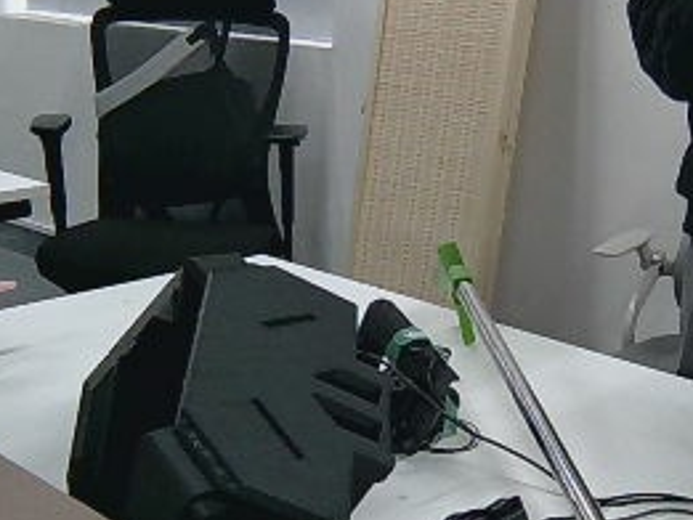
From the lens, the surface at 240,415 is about 78.8 cm away.
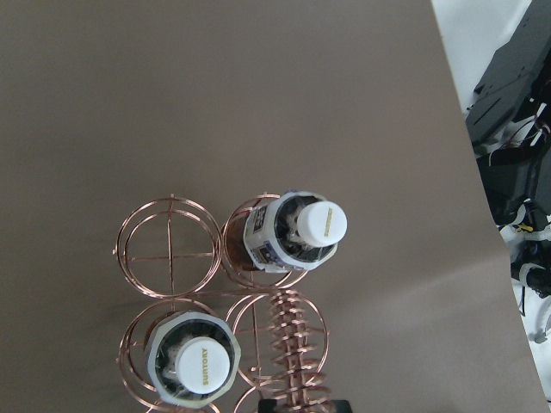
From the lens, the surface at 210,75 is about 54.2 cm away.
